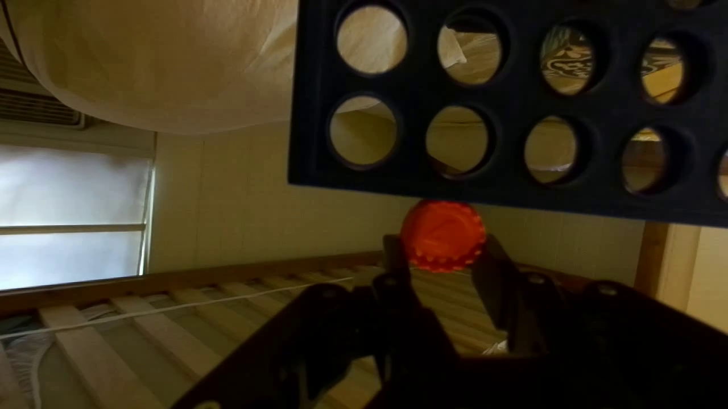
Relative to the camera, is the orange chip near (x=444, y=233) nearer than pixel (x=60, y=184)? Yes.
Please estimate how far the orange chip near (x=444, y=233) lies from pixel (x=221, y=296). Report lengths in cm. 118.3
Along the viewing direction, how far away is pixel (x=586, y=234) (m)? 1.603
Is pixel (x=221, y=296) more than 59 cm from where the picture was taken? Yes.
